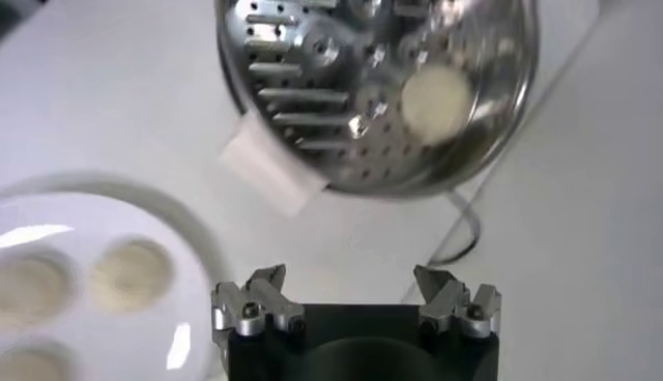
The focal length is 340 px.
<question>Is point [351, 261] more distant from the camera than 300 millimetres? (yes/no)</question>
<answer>Yes.</answer>
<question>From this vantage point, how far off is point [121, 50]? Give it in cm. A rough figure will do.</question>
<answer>It's roughly 41 centimetres from the lens.</answer>
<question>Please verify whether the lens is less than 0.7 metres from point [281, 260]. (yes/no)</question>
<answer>Yes.</answer>
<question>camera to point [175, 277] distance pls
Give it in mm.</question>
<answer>About 423 millimetres from the camera.</answer>
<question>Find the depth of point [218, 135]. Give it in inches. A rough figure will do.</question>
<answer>I'd estimate 17 inches.</answer>
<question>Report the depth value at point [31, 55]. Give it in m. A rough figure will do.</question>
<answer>Its depth is about 0.38 metres.</answer>
